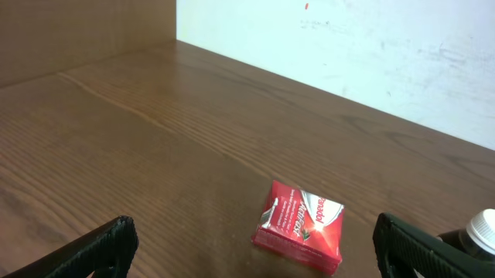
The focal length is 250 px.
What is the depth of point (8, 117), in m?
0.358
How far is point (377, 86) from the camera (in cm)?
53.8
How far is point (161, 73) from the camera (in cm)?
54.1
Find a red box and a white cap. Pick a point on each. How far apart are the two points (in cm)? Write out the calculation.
Red box: pixel (299, 226), depth ≈ 24.9 cm
White cap: pixel (480, 228), depth ≈ 19.0 cm
Gap in the image plane ≈ 12.8 cm
Depth gap = 24.9 - 19.0 = 5.9 cm
Distance = sqrt(gap in the image plane^2 + depth gap^2) = sqrt(12.8^2 + 5.9^2) = 14.1 cm
